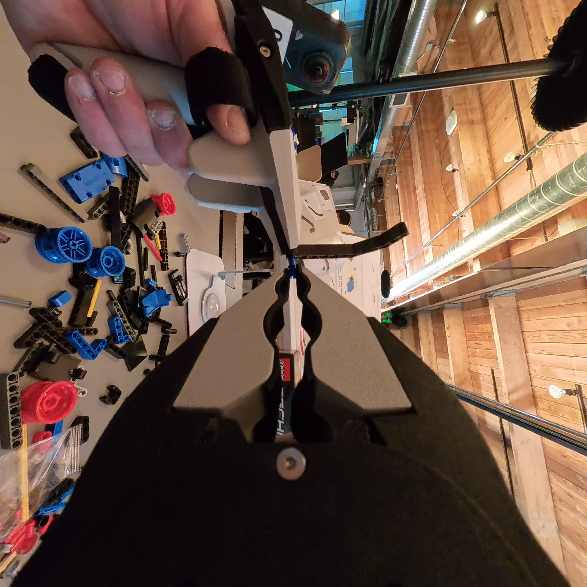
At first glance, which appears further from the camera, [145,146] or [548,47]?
[548,47]

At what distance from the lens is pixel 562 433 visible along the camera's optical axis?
218.8cm

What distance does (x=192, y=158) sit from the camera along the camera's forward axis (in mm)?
132

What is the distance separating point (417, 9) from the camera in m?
3.757

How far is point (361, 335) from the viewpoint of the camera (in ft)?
0.283

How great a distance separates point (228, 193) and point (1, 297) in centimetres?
17.8

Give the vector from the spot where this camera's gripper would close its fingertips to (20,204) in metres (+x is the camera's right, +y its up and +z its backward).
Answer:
(-0.212, 0.054, -0.038)

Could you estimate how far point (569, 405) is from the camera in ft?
8.273

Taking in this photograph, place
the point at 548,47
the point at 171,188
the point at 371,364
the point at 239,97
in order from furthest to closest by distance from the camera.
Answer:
the point at 548,47
the point at 171,188
the point at 239,97
the point at 371,364

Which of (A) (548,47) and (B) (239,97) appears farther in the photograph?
(A) (548,47)

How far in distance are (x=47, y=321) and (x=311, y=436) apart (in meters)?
0.255

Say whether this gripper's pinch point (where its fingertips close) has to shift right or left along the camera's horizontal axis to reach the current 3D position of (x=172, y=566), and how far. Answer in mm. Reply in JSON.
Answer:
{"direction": "left", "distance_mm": 19}

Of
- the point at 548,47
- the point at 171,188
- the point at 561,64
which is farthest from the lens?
the point at 548,47

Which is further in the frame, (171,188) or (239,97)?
(171,188)

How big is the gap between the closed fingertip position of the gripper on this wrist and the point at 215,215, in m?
0.471

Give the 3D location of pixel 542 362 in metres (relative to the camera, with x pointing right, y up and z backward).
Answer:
(2.841, -0.782, -2.807)

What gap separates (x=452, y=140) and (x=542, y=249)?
383.3cm

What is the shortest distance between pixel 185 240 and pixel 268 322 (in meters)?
0.377

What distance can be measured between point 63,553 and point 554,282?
3.549 metres

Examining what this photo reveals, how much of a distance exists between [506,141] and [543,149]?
1.206 meters

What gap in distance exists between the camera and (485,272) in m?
2.171

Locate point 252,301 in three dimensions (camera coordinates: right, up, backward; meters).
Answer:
(-0.017, -0.003, -0.103)

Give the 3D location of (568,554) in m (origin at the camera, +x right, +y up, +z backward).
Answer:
(2.908, -2.759, -2.601)

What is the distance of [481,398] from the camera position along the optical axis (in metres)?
3.313

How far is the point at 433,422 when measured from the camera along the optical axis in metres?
0.061

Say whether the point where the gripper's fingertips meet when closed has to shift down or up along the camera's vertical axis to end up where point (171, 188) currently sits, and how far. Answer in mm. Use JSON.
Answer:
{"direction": "up", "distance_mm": 153}

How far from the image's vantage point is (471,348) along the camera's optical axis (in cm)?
412.7
